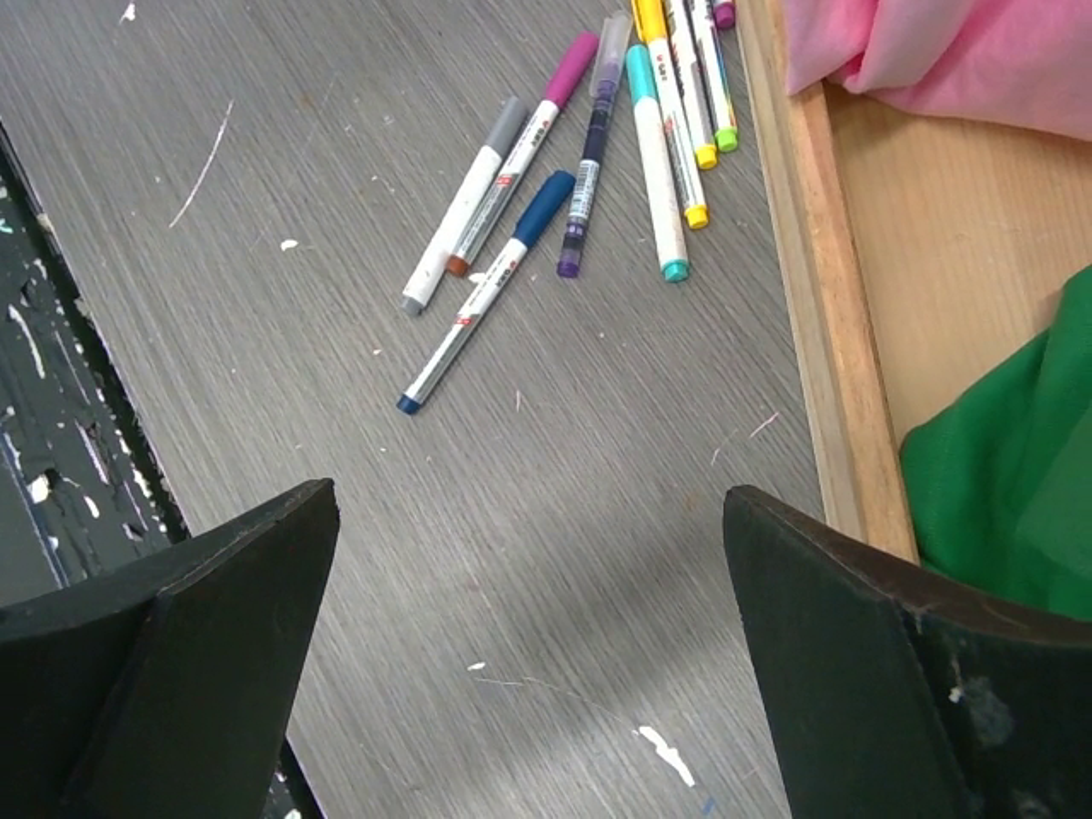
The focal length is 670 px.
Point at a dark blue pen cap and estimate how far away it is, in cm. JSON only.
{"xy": [555, 191], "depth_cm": 32.7}
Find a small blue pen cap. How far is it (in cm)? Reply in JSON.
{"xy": [638, 63], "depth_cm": 33.1}
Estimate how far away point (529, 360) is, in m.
0.325
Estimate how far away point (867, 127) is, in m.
0.315
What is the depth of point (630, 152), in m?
0.335
